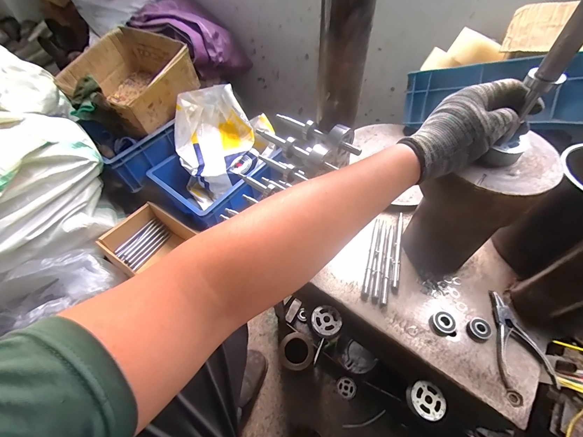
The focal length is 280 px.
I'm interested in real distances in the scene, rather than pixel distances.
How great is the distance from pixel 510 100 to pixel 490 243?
311 mm

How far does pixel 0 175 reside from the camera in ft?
2.041

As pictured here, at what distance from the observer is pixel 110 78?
3.136ft

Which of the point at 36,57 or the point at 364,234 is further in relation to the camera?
the point at 36,57

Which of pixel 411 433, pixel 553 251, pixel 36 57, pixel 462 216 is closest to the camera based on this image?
pixel 462 216

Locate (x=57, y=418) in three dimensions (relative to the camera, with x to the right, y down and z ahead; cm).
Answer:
(-13.0, 11.1, 15.6)

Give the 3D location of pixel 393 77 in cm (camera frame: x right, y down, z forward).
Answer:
(34.8, -47.9, 95.1)

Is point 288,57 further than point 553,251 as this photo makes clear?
Yes

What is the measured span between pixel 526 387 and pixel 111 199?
119.2cm

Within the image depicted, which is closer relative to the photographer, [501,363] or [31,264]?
[501,363]

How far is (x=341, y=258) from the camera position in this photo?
1.703 ft

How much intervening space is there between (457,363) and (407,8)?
921 mm

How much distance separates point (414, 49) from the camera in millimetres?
880

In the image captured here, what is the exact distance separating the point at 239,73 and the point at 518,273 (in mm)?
1242

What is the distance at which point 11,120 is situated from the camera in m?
0.682

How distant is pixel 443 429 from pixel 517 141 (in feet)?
2.379

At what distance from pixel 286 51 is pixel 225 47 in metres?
0.255

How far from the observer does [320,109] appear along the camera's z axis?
1.428 ft

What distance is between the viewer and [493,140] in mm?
290

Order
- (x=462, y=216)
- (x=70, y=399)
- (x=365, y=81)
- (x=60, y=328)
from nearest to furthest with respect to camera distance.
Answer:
(x=70, y=399), (x=60, y=328), (x=462, y=216), (x=365, y=81)

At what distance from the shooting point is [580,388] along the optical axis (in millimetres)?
444

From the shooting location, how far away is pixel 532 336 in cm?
42.6

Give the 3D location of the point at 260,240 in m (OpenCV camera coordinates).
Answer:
(-0.025, 0.018, 0.227)
